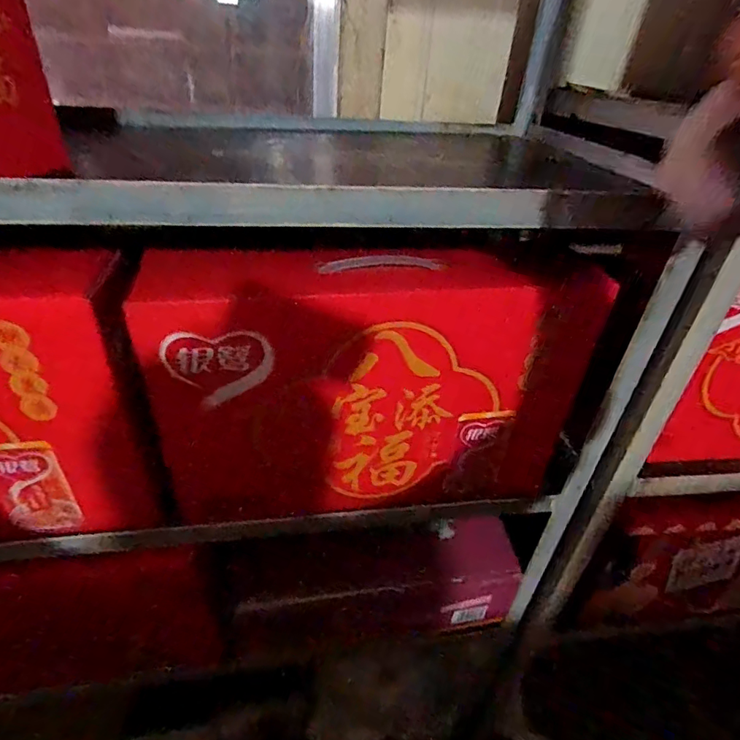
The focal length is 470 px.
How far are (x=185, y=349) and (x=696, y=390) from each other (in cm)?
53.4

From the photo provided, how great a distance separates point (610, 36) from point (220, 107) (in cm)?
53.0

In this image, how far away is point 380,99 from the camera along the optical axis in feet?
2.111

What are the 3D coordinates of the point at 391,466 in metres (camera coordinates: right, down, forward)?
(0.021, 0.100, 0.480)

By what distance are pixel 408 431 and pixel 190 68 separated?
1.726 ft

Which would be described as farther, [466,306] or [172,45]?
[172,45]

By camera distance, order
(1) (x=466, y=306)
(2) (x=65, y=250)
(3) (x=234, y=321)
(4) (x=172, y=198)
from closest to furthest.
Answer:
(4) (x=172, y=198) < (3) (x=234, y=321) < (1) (x=466, y=306) < (2) (x=65, y=250)

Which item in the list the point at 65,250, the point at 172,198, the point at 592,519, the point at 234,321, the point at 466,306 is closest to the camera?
the point at 172,198

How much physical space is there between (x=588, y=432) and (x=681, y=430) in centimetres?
15.4

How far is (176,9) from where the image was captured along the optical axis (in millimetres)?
560

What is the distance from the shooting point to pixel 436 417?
1.491ft

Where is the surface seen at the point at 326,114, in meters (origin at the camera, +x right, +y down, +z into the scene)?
(-0.060, -0.345, 0.647)

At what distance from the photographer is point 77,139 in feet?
1.844

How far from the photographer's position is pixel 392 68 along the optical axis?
24.86 inches

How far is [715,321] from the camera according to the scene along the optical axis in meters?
0.410

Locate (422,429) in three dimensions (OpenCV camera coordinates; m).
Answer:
(0.051, 0.059, 0.459)

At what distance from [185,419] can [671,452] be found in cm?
55.8

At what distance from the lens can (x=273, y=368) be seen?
0.387 metres

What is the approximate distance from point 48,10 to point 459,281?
1.674ft

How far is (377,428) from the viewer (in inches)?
17.48

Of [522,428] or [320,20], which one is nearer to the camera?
[522,428]

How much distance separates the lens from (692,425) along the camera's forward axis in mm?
552

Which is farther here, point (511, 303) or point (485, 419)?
point (485, 419)
